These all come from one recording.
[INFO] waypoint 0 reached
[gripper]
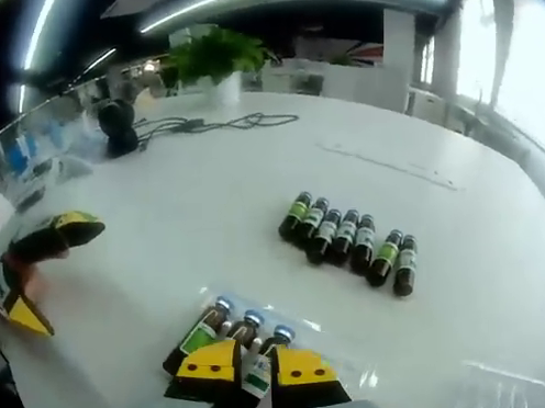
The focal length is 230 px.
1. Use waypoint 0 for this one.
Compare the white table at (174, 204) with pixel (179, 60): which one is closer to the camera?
The white table at (174, 204) is closer.
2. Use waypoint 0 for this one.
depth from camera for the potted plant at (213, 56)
Roughly 64.5 cm.
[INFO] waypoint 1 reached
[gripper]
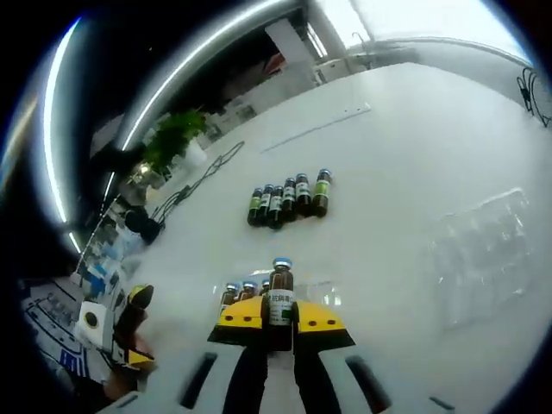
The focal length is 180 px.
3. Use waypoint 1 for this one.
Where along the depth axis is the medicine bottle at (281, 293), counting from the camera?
The medicine bottle at (281, 293) sits about 10.9 cm away.
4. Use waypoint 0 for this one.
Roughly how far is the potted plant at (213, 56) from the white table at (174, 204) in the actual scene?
It's about 61.4 cm.
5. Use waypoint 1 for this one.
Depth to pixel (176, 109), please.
Its depth is about 387.5 cm.
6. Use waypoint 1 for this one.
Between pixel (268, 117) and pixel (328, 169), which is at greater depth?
Pixel (268, 117) is farther.
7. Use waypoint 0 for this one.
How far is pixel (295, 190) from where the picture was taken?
30.8 cm, roughly.
